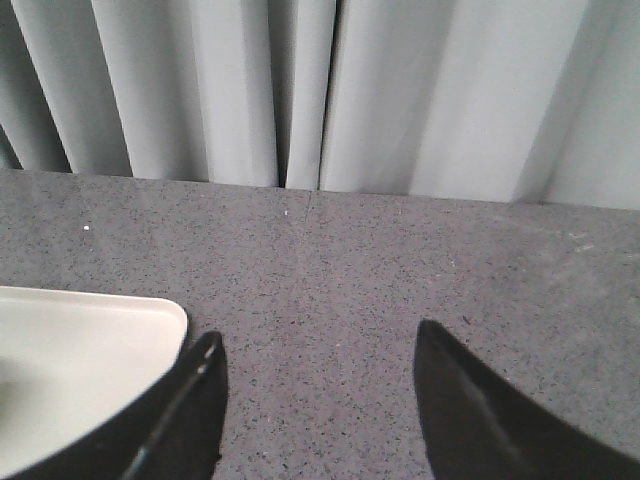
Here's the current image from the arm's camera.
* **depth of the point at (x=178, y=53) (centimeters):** 56
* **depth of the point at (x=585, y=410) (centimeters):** 40
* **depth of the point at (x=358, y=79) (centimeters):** 52
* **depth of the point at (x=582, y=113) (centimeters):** 57
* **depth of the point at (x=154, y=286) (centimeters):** 49
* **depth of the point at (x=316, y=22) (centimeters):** 48
